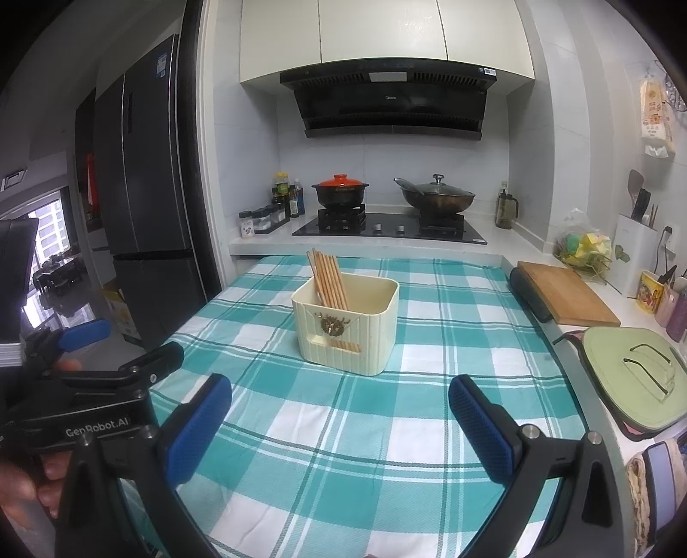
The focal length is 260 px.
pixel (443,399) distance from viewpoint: 36 centimeters
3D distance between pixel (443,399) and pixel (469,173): 120 centimeters
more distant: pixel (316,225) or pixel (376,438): Pixel (316,225)
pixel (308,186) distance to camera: 136 centimeters
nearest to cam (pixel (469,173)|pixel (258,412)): Pixel (258,412)
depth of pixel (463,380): 11 centimeters
